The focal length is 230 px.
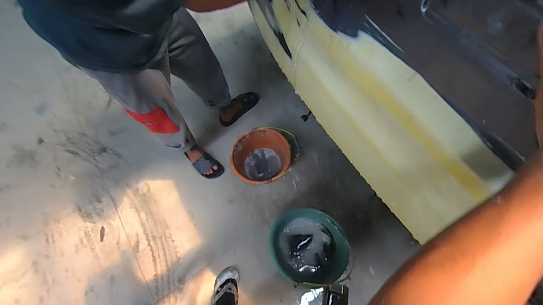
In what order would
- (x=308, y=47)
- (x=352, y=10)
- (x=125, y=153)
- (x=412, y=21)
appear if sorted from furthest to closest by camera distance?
(x=125, y=153) > (x=308, y=47) > (x=352, y=10) > (x=412, y=21)

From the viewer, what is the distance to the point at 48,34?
0.440 meters

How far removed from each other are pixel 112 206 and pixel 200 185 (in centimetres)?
45.5

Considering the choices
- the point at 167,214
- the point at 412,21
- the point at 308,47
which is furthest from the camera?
the point at 167,214

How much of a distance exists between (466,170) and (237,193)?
38.82 inches

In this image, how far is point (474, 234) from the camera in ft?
0.611

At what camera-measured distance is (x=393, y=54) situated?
349mm

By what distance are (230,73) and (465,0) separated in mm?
1486

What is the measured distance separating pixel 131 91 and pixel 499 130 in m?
0.748

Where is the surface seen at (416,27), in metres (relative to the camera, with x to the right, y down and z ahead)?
(0.198, -0.172, 0.314)

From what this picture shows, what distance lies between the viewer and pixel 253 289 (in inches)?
41.06

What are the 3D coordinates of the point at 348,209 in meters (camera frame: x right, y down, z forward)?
(0.388, 0.286, 1.150)

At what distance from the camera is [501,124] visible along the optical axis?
0.278 metres

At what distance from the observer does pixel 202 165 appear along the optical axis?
116.4 centimetres

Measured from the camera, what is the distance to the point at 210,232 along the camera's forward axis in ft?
3.710

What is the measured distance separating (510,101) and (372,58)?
0.180m

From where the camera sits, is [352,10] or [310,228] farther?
[310,228]

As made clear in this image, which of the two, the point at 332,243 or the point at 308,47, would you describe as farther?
the point at 332,243

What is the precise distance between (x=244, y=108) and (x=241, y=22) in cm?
73.1

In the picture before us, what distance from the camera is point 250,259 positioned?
3.557 ft

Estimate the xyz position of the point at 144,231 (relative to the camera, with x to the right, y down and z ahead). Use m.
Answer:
(-0.620, 0.386, 1.121)

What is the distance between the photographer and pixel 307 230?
1.037m
